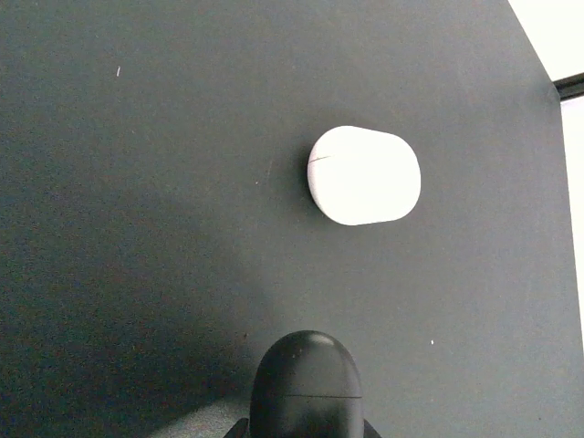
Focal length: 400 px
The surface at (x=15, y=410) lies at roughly 85 millimetres from the camera.
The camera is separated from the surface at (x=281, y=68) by 157 millimetres.
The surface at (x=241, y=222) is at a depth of 134 millimetres.
